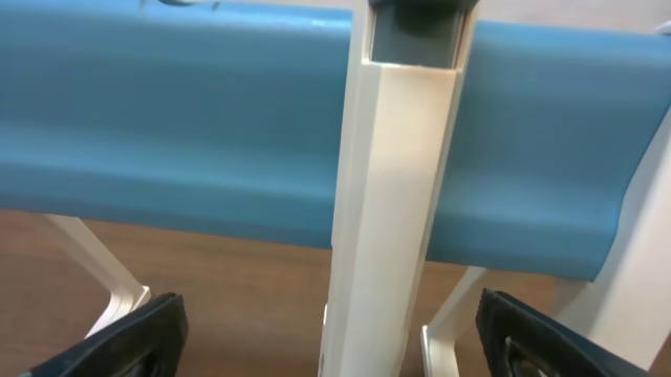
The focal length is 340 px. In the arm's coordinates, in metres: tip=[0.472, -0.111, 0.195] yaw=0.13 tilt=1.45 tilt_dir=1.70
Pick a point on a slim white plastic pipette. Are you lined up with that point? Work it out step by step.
Slim white plastic pipette: pixel (393, 209)
Spot straight below the gripper: (334, 296)
Offset right in the image: about 0.010 m
Offset up in the image: about -0.005 m (measured in the arm's xy plane; from this camera angle, the point appears above the landing spot)
Image right, in the arm's axes = (cos(yaw), sin(yaw)) = (cos(0.13), sin(0.13)) = (0.992, 0.130)
Image up, in the arm's axes = (-sin(yaw), cos(yaw)) = (-0.130, 0.992)
Move = offset right * image right + offset up * image up = 0.010 * (0.992, 0.130) + (-0.005) * (-0.130, 0.992) = (0.011, -0.004) m
Target = tip + move = (0.472, -0.111) + (0.011, -0.004) = (0.483, -0.115) m
Distance to move = sqrt(0.011^2 + (-0.004)^2) = 0.012 m
Lined up (within 0.02 m)? 0.012 < 0.02, so yes
